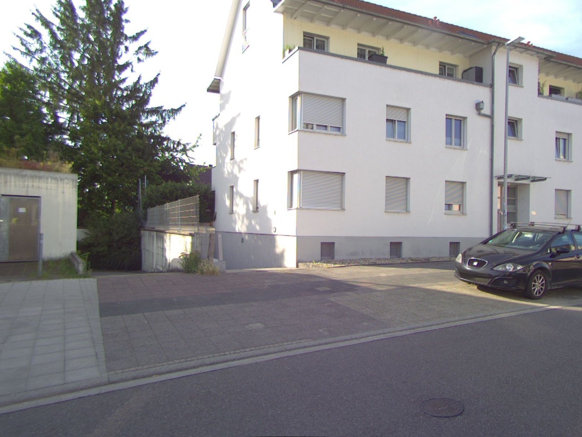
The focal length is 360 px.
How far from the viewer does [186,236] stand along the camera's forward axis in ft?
37.2

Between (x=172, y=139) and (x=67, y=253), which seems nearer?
(x=67, y=253)

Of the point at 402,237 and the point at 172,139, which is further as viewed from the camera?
the point at 172,139

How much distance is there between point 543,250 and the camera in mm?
7820

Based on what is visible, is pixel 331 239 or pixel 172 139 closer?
pixel 331 239

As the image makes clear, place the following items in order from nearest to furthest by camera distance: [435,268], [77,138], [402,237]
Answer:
[435,268] < [402,237] < [77,138]

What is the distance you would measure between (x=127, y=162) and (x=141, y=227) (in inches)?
205

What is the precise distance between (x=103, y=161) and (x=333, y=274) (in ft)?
62.0

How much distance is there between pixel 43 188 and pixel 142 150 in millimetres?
14482

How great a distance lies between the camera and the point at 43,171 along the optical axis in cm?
1151

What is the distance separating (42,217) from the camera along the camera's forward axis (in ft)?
37.8

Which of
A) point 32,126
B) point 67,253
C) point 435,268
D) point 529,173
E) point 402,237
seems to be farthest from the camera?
point 32,126

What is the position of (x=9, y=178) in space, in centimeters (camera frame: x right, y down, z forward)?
(-865, -117, 1099)

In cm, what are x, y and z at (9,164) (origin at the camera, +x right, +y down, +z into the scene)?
(-880, -162, 1119)

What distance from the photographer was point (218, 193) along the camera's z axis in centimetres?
2050

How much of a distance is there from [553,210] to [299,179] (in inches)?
543

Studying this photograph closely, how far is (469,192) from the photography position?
15.9 meters

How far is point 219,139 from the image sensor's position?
20444 mm

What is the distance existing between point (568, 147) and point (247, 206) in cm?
1642

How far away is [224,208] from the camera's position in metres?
19.5

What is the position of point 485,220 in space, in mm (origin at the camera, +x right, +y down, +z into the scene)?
(8773, 89, 16176)

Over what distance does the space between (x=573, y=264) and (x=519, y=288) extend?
161 centimetres

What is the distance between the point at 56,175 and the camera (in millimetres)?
11705
